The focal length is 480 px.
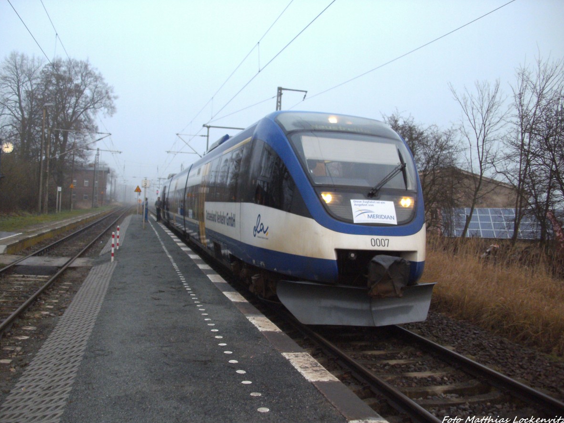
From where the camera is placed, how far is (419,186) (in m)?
6.69

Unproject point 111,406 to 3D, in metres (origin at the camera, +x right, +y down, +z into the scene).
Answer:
(-1.28, 1.46, 3.60)

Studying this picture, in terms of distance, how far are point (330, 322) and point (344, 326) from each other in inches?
50.3

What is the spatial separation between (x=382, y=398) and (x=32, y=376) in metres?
3.18

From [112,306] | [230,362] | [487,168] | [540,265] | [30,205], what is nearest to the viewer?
[230,362]

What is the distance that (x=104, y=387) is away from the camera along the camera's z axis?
3955 mm

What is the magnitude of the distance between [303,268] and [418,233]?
1.57 metres

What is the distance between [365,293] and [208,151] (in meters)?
9.02

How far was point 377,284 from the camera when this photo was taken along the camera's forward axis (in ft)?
17.8

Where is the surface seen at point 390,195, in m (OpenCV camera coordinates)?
(1.42, -0.21, 6.29)

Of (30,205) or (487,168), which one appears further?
(30,205)

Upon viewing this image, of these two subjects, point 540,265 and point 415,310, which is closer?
point 415,310

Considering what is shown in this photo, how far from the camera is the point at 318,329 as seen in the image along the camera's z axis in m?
6.50

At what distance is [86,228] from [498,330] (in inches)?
995

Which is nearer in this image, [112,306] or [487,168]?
[112,306]

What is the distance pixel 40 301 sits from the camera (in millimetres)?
8025

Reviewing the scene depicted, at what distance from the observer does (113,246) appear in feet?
42.8

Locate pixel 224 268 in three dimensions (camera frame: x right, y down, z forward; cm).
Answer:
(-145, 143, 1213)

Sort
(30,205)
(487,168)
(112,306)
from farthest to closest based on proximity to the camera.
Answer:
(30,205) > (487,168) > (112,306)

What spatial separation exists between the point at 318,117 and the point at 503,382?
172 inches

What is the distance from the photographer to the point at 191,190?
589 inches

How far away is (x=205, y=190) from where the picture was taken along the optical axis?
12.1 m

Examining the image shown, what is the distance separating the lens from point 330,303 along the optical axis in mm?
5734
